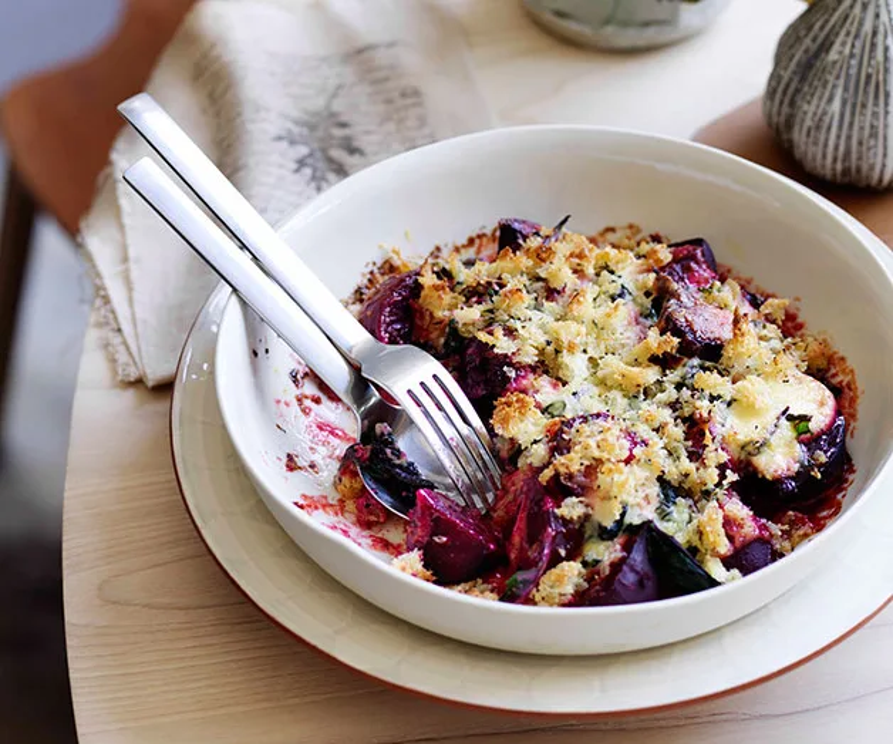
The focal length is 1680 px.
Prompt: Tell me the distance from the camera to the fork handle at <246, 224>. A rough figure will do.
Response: That's 603 mm.

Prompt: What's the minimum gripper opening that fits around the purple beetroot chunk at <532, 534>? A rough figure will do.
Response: It measures about 26 mm.

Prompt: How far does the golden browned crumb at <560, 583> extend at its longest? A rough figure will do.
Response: Probably 19 mm.

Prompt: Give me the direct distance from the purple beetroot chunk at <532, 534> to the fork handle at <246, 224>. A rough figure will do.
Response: About 155 mm apart.

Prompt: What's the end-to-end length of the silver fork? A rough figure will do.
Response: around 189 mm

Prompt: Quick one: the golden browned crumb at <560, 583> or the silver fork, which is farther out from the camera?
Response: The silver fork lies farther out.

